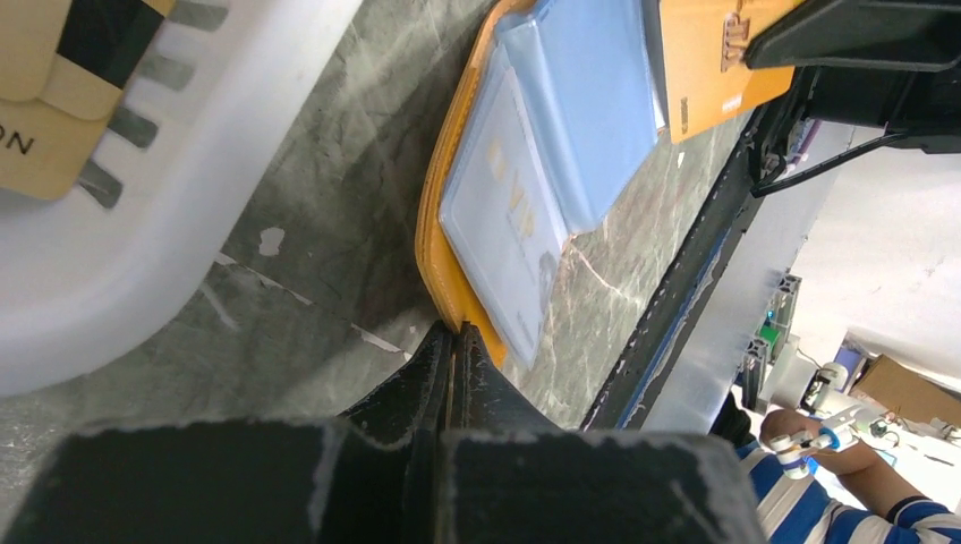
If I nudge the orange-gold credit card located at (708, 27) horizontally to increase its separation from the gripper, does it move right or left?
right
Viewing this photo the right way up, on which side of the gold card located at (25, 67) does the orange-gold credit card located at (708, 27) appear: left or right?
right
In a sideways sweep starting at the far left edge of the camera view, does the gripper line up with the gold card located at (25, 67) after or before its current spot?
before
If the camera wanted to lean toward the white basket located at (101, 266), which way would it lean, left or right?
left
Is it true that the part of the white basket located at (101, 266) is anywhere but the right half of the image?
yes
